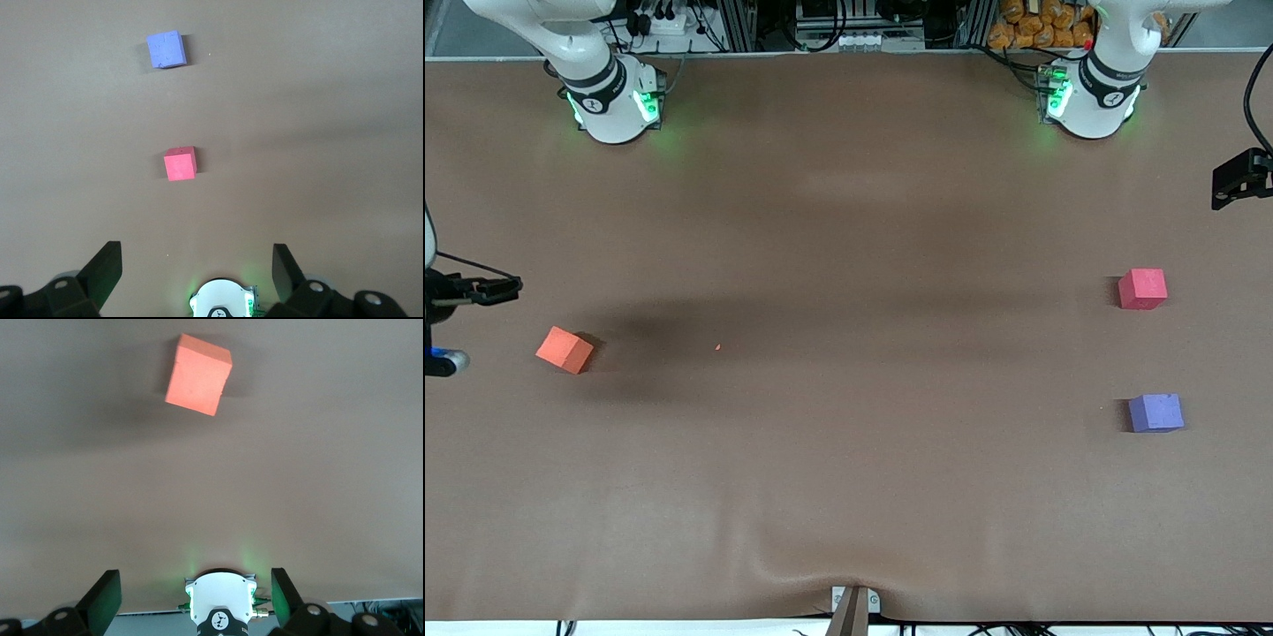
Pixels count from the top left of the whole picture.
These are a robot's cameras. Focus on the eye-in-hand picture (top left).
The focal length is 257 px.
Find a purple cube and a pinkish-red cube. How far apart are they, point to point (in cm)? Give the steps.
Purple cube: at (166, 50), depth ≈ 49.1 cm
Pinkish-red cube: at (180, 164), depth ≈ 56.4 cm
Difference in the image plane ≈ 22.2 cm
Depth difference = 56.4 - 49.1 = 7.3 cm
Distance = sqrt(difference in the image plane^2 + depth difference^2) = sqrt(22.2^2 + 7.3^2) = 23.4 cm
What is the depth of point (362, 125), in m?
0.587
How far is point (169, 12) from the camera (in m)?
0.521
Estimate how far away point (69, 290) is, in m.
0.100
